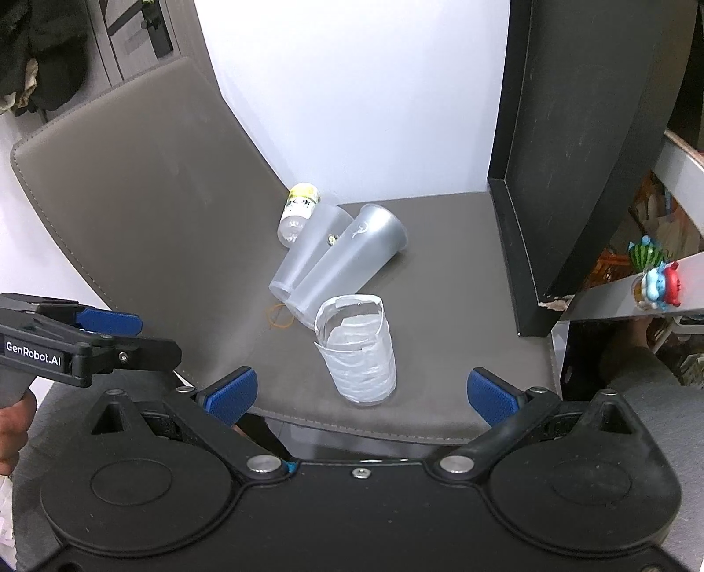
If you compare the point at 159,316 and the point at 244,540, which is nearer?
the point at 244,540

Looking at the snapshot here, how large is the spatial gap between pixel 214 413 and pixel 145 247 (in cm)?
35.7

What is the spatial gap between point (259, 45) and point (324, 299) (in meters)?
0.473

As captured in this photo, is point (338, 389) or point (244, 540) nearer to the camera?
point (244, 540)

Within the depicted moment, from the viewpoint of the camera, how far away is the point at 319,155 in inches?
23.77

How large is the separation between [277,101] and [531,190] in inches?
18.65

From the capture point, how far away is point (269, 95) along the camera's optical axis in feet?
1.671

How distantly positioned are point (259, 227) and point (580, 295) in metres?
0.520

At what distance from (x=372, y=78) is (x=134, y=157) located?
39.7 cm

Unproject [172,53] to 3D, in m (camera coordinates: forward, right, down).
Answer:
(0.372, -0.329, -0.433)

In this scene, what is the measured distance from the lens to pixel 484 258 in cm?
45.7

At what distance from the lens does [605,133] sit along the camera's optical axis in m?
0.203

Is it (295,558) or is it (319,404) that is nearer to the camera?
(295,558)

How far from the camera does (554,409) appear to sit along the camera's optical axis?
3.02 inches

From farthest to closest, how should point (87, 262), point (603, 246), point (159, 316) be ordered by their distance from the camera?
1. point (159, 316)
2. point (87, 262)
3. point (603, 246)

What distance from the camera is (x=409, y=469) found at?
57 mm

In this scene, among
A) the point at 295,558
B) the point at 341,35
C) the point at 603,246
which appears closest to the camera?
the point at 295,558

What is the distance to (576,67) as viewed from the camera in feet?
0.741

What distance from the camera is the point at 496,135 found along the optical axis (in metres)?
0.492

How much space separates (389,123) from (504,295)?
1.186 feet

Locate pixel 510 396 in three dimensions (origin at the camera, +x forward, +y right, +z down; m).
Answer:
(0.095, 0.049, 0.032)

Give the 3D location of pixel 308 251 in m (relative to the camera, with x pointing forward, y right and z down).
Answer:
(0.473, -0.076, -0.070)

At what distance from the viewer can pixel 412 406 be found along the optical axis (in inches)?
13.28
